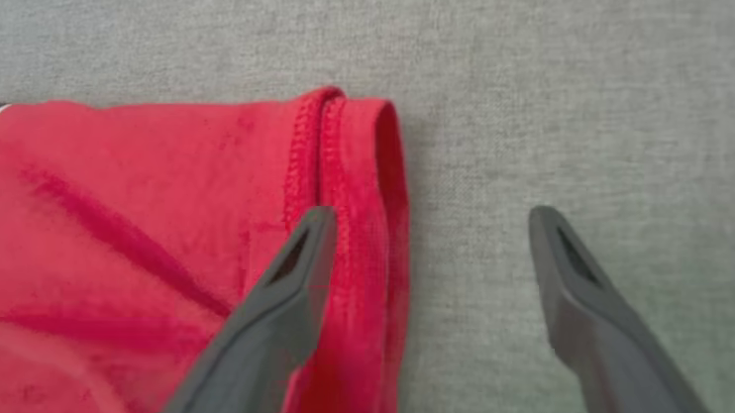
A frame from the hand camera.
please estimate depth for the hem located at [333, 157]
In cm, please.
11.9 centimeters.
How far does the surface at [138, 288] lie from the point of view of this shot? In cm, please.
15.1 centimeters.
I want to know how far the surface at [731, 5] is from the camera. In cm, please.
11.1 centimeters.
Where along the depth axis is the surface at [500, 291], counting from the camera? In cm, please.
12.0 centimeters.
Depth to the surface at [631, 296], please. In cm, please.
10.8 centimeters.
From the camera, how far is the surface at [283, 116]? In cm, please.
12.9 centimeters.
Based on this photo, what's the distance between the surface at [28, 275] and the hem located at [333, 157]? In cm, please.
11.2 centimeters.
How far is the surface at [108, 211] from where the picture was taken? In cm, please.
15.6 centimeters.
